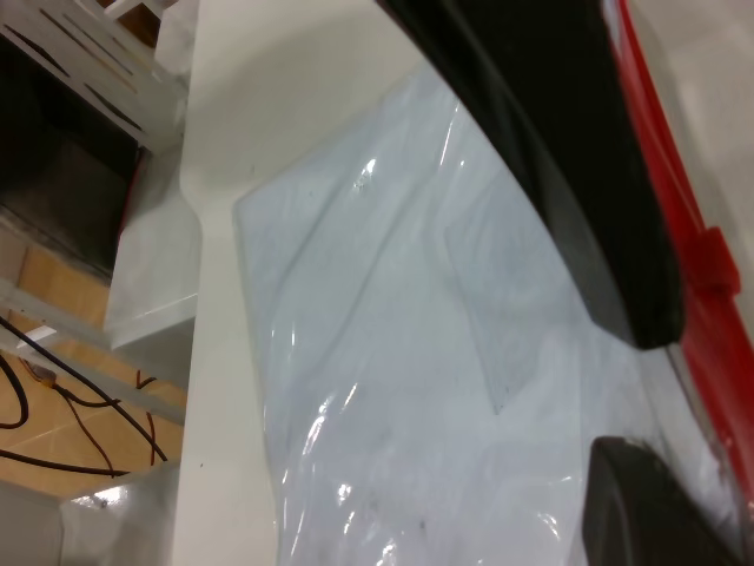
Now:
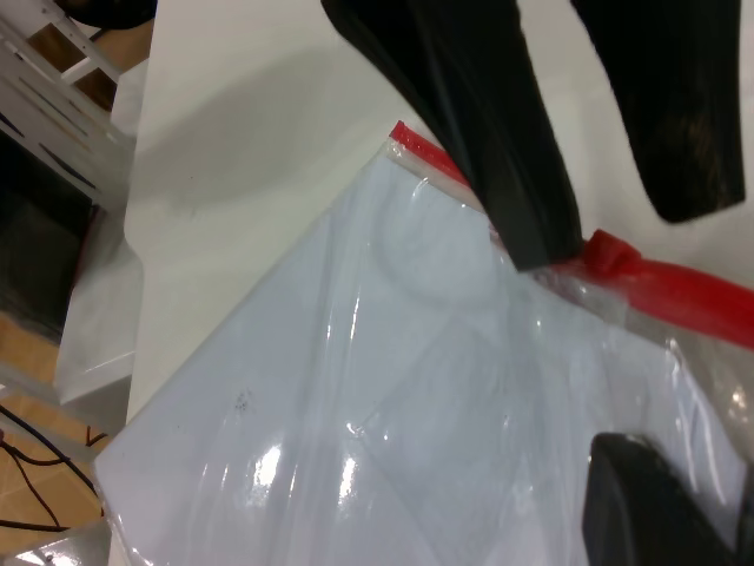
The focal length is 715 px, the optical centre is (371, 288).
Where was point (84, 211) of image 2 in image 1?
[130, 153]
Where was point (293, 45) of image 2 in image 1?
out of view
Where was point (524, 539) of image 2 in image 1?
hidden
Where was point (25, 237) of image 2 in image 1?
[72, 179]
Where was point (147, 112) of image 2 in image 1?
[200, 51]
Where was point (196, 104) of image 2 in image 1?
[252, 42]
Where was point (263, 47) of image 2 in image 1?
out of view
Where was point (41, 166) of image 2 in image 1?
[87, 106]
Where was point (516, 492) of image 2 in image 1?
hidden
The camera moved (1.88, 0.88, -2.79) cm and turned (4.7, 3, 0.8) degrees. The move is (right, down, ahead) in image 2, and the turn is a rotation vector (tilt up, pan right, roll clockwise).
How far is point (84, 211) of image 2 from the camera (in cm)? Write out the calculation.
Match in image 1: (130, 153)
Lens distortion: small
Corrected for the turn = (130, 153) rotated by (-4.7, -3, -0.8) degrees = (89, 215)
Shift in x = 89 - 84 = 5 px, too small to triangulate
Depth ≈ 110.8 cm
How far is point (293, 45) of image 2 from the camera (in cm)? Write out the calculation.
Match in image 1: out of view, so can't triangulate
Depth ≈ 46.8 cm
